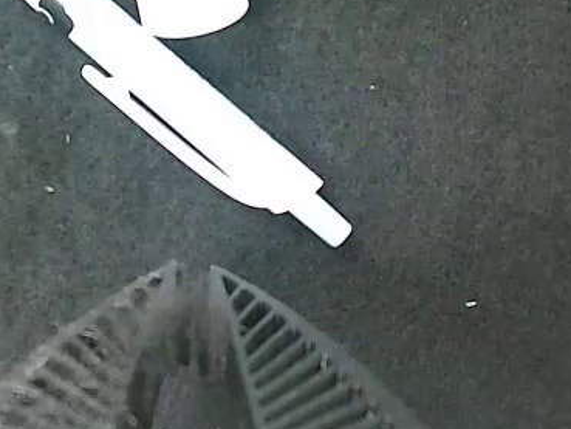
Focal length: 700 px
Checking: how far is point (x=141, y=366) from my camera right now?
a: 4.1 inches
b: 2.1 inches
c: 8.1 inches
a
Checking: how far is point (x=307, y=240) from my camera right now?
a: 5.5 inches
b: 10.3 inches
a
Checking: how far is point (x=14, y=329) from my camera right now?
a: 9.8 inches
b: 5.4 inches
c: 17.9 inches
b
